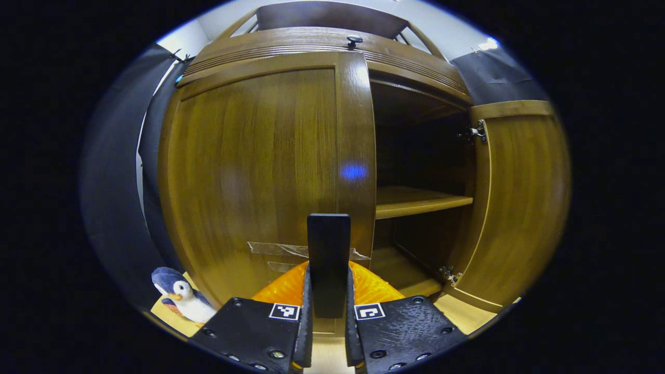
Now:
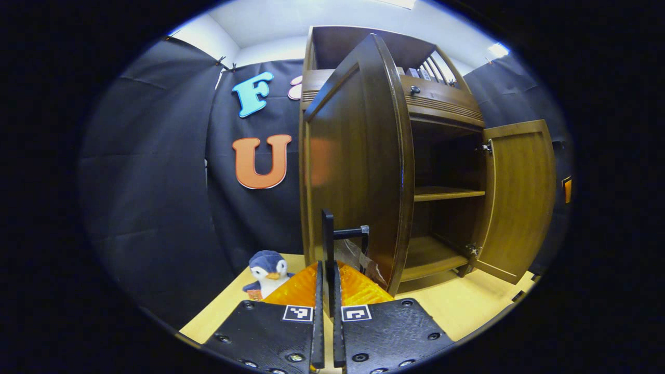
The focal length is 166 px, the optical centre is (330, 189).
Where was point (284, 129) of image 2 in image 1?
hidden
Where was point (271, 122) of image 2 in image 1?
hidden
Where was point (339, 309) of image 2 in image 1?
on the gripper
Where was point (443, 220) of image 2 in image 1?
[408, 231]
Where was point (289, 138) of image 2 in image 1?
hidden
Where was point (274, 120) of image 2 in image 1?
hidden
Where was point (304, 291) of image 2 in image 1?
on the gripper
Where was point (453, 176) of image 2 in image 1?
[423, 174]
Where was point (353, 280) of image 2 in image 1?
on the gripper
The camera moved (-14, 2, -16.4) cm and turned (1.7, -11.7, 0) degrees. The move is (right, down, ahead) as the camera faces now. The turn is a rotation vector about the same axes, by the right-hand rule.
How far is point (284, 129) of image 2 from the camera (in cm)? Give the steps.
In image 1: hidden, so can't triangulate
Depth: about 78.9 cm
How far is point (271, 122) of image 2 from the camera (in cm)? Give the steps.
In image 1: hidden, so can't triangulate
Depth: about 78.1 cm
